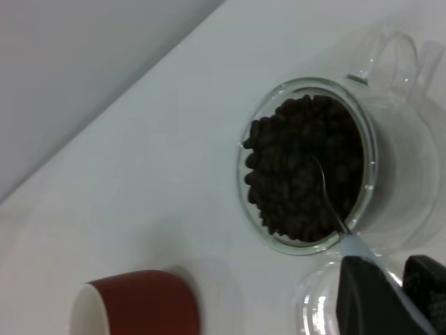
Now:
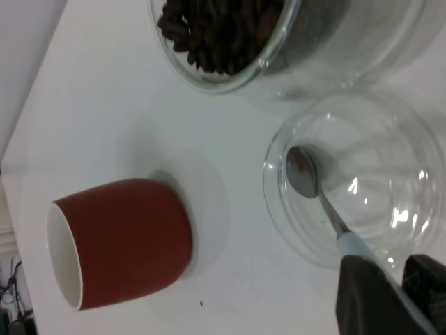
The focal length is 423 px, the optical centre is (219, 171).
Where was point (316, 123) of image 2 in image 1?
[335, 271]
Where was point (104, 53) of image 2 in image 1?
[145, 151]
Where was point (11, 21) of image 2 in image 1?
[61, 100]
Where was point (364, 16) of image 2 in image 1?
[385, 206]
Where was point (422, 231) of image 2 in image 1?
out of view
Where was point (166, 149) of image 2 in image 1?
[190, 249]
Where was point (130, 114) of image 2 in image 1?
[159, 209]
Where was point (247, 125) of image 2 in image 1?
[273, 253]
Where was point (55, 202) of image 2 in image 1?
[91, 283]
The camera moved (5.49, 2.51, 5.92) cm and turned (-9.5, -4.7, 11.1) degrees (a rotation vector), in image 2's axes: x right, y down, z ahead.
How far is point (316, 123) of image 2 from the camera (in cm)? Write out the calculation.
Match in image 1: (335, 271)
Lens distortion: small
With the camera's turn undone = (335, 271) rotated by (9.5, 4.7, -11.1) degrees = (381, 174)
Disparity in x = 381 - 316 = 65 px
Pixels from centre = 381 - 219 = 162 px
Depth = (focal length * move right - pixels from centre * move ahead) / disparity = (423 * 5.49 - 162 * 5.92) / 65 = (2322.27 - 959.04) / 65 = 1363.23 / 65 = 21.0 cm
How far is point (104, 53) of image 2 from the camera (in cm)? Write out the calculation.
Match in image 1: (145, 151)
Lens distortion: small
With the camera's turn undone = (145, 151) rotated by (9.5, 4.7, -11.1) degrees = (170, 92)
Disparity in x = 170 - 104 = 66 px
Pixels from centre = 170 - 219 = -49 px
Depth = (focal length * move right - pixels from centre * move ahead) / disparity = (423 * 5.49 - (-49) * 5.92) / 66 = (2322.27 - (-290.08)) / 66 = 2612.35 / 66 = 39.6 cm
